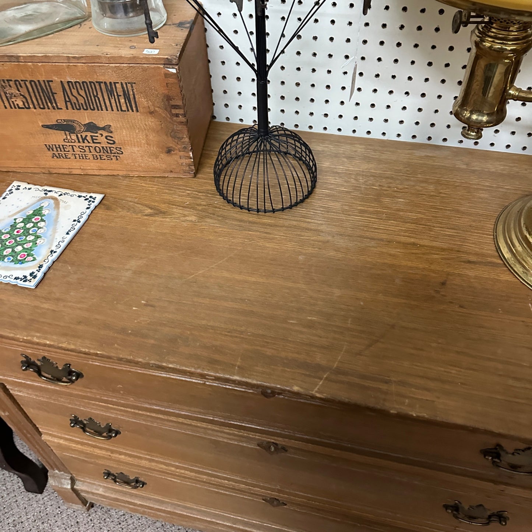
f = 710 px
the brass drawer pull near (50, 370) size along longest axis: 94 mm
the metal lantern part near (264, 170) width: 163 mm
the brass drawer pull near (50, 370) depth from viewpoint: 1045 mm
